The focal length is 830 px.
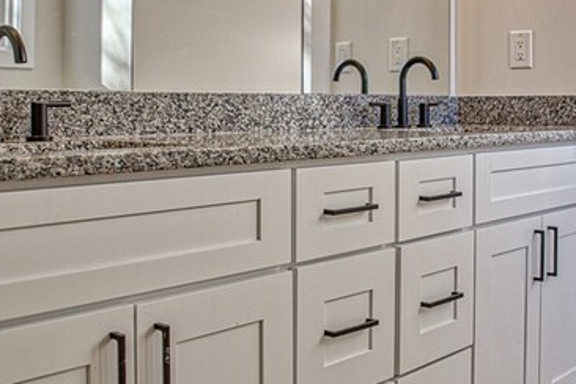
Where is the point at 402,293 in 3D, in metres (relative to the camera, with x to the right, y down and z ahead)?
(0.25, 0.22, 1.77)

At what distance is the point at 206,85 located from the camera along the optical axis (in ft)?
7.08

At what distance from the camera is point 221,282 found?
1.41 metres

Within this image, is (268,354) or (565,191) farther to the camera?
(565,191)

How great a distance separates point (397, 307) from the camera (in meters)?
1.76

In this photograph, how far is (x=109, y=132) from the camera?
1.89 metres

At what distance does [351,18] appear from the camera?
2.55 meters

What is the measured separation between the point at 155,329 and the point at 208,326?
107 millimetres

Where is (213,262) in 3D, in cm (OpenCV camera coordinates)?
(-12, 12, 139)

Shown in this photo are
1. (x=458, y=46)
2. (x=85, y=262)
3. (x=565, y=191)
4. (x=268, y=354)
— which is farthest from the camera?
(x=458, y=46)

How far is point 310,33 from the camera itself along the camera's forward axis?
2.43 meters

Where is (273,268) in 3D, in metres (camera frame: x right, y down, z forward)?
(-0.03, 0.14, 1.49)

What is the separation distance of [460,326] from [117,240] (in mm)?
977

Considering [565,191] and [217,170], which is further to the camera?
[565,191]

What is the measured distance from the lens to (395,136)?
1.95 m

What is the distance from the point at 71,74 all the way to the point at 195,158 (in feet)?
2.09

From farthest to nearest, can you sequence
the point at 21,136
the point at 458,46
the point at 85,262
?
the point at 458,46, the point at 21,136, the point at 85,262

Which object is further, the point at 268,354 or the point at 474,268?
the point at 474,268

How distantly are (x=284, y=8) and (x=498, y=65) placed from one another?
0.80 metres

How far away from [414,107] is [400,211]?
99 centimetres

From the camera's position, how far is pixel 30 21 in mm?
1800

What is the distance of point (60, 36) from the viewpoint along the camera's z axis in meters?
1.84

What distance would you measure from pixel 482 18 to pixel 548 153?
27.6 inches
